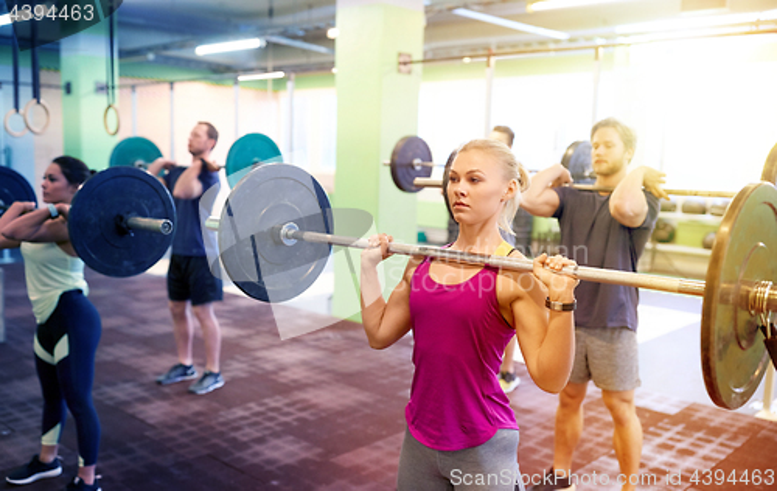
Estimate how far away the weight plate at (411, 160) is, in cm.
412.5
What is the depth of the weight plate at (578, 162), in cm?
348.8
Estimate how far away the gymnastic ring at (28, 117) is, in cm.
428.5
